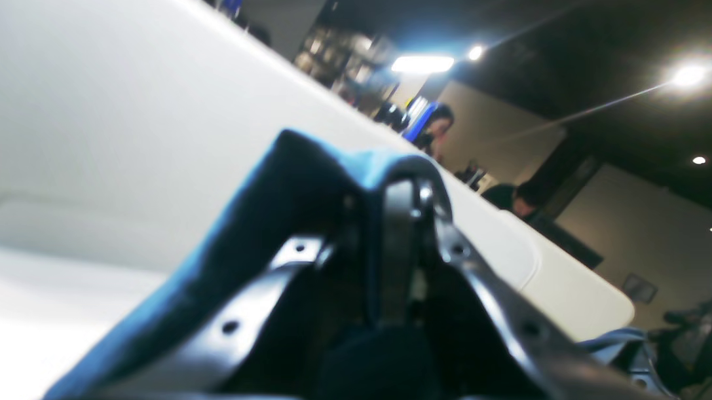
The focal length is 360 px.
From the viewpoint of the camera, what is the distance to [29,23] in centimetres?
44.7

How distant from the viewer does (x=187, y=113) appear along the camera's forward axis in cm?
56.8

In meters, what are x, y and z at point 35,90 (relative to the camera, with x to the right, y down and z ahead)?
(-0.402, -0.137, 0.478)

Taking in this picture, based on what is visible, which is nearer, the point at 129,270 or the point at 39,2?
the point at 39,2

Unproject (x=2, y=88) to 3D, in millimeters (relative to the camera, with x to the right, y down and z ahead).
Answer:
(-428, -135, 464)

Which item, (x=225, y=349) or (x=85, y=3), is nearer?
(x=225, y=349)

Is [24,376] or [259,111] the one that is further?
[259,111]

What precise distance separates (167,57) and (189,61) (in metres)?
0.028

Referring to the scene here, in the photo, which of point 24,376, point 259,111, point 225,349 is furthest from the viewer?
point 259,111

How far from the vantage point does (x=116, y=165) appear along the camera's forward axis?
559 millimetres

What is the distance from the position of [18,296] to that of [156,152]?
26.8 centimetres

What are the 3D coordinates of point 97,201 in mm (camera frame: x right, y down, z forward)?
(-392, 3, 570)

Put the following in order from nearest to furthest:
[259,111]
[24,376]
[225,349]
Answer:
[225,349], [24,376], [259,111]

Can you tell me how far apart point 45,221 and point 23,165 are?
3.48 inches

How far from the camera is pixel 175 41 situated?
0.520 m

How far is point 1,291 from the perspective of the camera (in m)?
0.509

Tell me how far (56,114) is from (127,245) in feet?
0.741

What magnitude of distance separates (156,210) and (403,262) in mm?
620

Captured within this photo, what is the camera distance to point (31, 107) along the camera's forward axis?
19.08 inches

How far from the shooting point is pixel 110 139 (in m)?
0.539

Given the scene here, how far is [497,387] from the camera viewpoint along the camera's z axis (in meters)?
0.061

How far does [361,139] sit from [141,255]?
0.448 meters

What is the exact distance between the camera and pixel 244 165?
645mm
